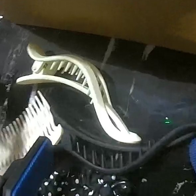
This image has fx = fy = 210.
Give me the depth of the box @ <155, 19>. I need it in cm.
I'd say 8.4 centimeters.
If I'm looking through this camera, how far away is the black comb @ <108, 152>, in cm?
12.5 centimeters, roughly.
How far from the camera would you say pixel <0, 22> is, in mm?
It's about 214 millimeters away.
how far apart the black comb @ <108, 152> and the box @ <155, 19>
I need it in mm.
Roughly 82 millimeters in a straight line.
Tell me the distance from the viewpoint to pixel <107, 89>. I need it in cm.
Maybe 14.5 centimeters.
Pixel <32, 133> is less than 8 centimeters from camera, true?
No.
